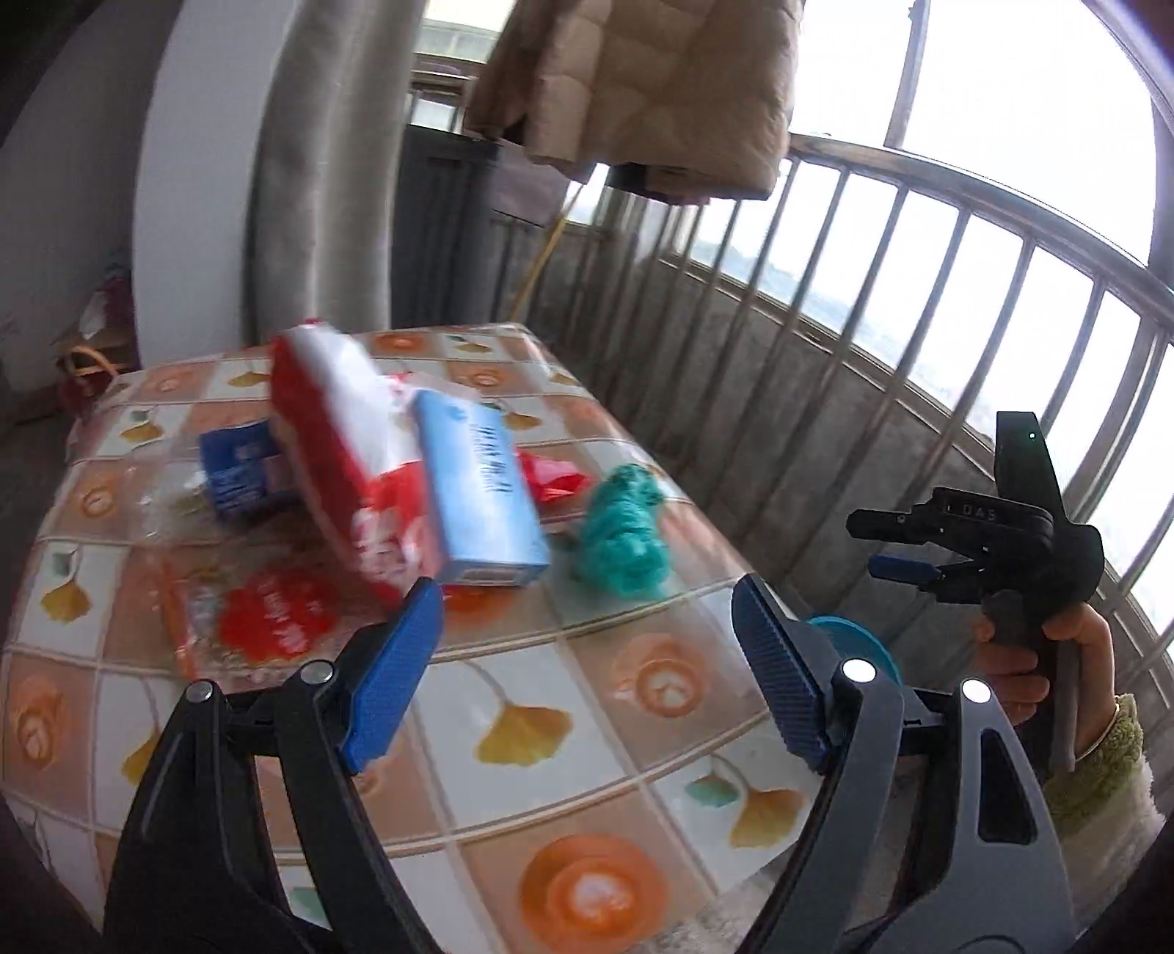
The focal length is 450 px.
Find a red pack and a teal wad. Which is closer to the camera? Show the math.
Red pack: pixel (338, 448), depth ≈ 16.4 cm
Teal wad: pixel (624, 540), depth ≈ 26.7 cm
Comparison: 16.4 < 26.7
Closer: red pack
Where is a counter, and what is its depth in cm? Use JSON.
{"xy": [514, 771], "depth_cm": 17.9}
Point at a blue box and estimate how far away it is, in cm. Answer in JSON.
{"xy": [481, 492], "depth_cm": 26.6}
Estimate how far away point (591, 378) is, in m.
1.699
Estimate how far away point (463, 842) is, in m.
0.140
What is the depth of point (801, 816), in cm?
17.4
